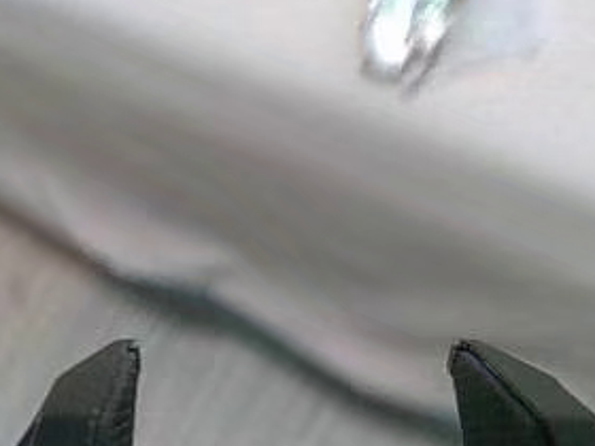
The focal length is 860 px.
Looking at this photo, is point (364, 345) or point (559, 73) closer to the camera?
point (559, 73)

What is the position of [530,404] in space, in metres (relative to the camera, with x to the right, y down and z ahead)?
(0.024, 0.019, 0.090)

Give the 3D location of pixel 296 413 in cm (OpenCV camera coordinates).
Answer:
(-0.1, 15.8, 71.4)

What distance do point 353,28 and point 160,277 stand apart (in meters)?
0.288

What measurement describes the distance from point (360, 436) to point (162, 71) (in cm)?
39.8

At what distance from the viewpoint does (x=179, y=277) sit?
58.3 cm

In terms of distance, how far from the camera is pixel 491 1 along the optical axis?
35.3 cm

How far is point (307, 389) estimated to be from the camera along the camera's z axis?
72.1 cm

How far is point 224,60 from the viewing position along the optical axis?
383 millimetres

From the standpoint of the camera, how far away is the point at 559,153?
1.088 feet

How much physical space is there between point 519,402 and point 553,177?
257 millimetres

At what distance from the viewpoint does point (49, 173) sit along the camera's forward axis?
56.3cm

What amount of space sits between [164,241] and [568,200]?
0.948 feet

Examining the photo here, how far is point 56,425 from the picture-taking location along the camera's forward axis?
83 millimetres

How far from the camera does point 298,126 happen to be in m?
0.388

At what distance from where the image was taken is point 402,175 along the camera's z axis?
0.375 meters

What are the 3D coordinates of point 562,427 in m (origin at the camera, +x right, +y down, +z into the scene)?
(0.025, 0.020, 0.085)

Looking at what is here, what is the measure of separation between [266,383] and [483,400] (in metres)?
0.639

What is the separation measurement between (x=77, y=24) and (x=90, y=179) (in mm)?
151
